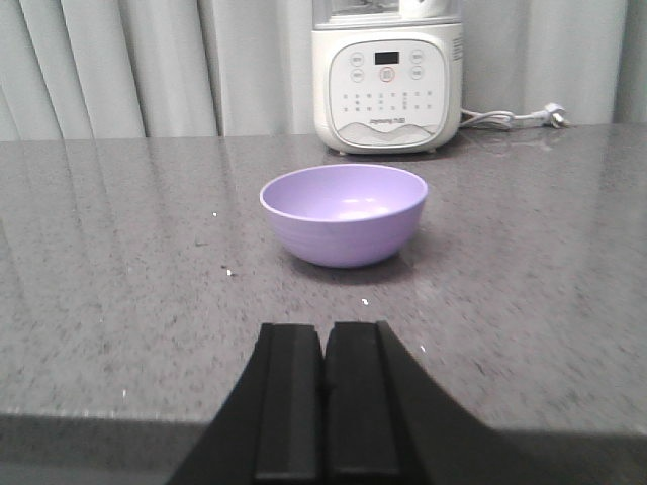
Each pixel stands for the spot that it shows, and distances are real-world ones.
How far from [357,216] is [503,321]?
0.163 m

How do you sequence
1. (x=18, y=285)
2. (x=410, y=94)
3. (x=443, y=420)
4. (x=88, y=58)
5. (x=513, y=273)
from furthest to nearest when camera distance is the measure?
(x=88, y=58)
(x=410, y=94)
(x=18, y=285)
(x=513, y=273)
(x=443, y=420)

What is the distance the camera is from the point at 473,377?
0.275 meters

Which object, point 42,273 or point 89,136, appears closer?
point 42,273

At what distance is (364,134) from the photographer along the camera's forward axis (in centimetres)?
64.7

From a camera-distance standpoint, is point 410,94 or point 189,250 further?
point 410,94

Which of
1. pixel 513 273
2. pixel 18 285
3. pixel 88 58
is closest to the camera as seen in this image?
pixel 513 273

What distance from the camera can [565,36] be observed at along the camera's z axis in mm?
758

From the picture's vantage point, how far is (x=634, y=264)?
1.245 ft

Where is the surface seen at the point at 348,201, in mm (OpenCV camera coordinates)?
(23, -23, 453)

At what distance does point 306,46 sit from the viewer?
2.597 feet

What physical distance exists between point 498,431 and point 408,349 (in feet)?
0.237

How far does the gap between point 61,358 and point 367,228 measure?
212 mm

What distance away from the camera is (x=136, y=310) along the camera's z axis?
0.360 meters

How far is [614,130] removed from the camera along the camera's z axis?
0.740 meters

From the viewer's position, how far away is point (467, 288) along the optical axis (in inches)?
14.16

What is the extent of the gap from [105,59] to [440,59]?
55.8 cm

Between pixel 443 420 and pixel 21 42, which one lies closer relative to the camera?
pixel 443 420

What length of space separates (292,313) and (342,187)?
0.153 m

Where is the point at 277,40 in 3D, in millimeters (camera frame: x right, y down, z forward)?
(-73, -300, 810)

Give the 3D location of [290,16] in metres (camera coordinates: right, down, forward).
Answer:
(-0.050, -0.328, 0.784)

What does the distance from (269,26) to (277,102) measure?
4.64 inches

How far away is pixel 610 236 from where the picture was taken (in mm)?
423
